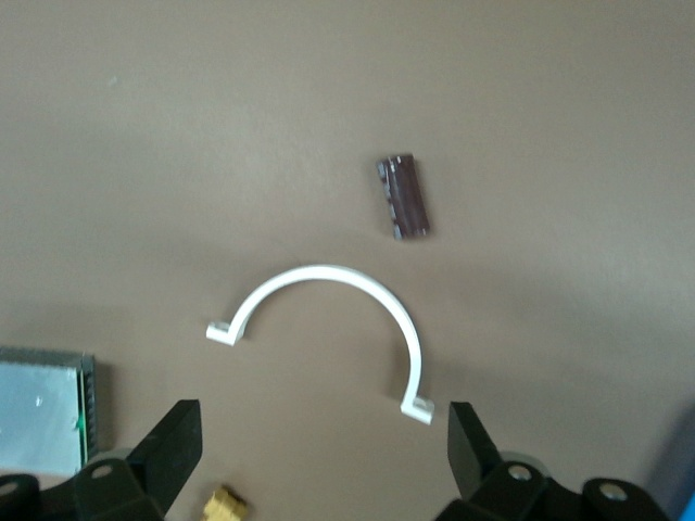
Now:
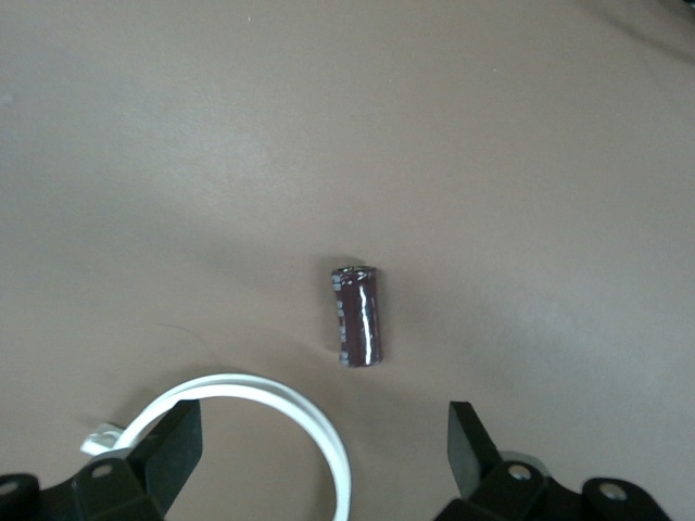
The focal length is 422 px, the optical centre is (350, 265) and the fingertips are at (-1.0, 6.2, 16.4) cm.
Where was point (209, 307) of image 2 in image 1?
[281, 214]
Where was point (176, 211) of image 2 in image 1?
[245, 141]
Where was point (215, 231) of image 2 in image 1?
[277, 151]
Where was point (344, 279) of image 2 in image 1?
[387, 167]
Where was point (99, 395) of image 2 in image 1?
[210, 299]
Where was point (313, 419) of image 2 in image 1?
[379, 288]
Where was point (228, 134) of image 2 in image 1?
[276, 71]
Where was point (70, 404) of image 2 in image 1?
[190, 309]
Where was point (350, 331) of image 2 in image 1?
[398, 208]
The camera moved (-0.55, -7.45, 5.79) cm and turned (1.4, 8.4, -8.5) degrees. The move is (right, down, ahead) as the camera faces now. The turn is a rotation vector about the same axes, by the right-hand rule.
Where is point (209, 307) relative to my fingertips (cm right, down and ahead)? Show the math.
In image 1: (281, 214)
Lens distortion: small
Corrected for the turn = (281, 214) rotated by (-1.4, -8.4, 8.5) degrees = (224, 208)
Parallax in y = 208 - 307 = -99 px
Pixels from centre = 208 - 265 = -57 px
Depth = (focal length * move down - pixels from centre * move ahead) / parallax = (422 * (-7.45) - (-57) * 5.79) / (-99) = (-3143.9 - (-330.03)) / (-99) = -2813.87 / (-99) = 28.4 cm
Right of the camera = (x - centre x) * depth / focal length = (209 - 350) * 28.4 / 422 = -9.5 cm
Down from the camera = (y - centre y) * depth / focal length = (307 - 265) * 28.4 / 422 = 2.8 cm
Offset = (right, down, depth) - fingertips = (-9.5, 2.8, 28.4) - (-1.0, 6.2, 16.4) = (-8.5, -3.4, 12.0) cm
Between the fingers? no
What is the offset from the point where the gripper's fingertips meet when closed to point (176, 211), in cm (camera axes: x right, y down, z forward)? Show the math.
In image 1: (245, 141)
Lens distortion: small
Corrected for the turn = (245, 141) rotated by (-1.4, -8.4, 8.5) degrees = (198, 127)
Parallax in y = 127 - 211 = -84 px
Pixels from centre = 127 - 265 = -138 px
Depth = (focal length * move down - pixels from centre * move ahead) / parallax = (422 * (-7.45) - (-138) * 5.79) / (-84) = (-3143.9 - (-799.02)) / (-84) = -2344.88 / (-84) = 27.9 cm
Right of the camera = (x - centre x) * depth / focal length = (176 - 350) * 27.9 / 422 = -11.5 cm
Down from the camera = (y - centre y) * depth / focal length = (211 - 265) * 27.9 / 422 = -3.6 cm
Offset = (right, down, depth) - fingertips = (-11.5, -3.6, 27.9) - (-1.0, 6.2, 16.4) = (-10.5, -9.8, 11.5) cm
Between the fingers? no
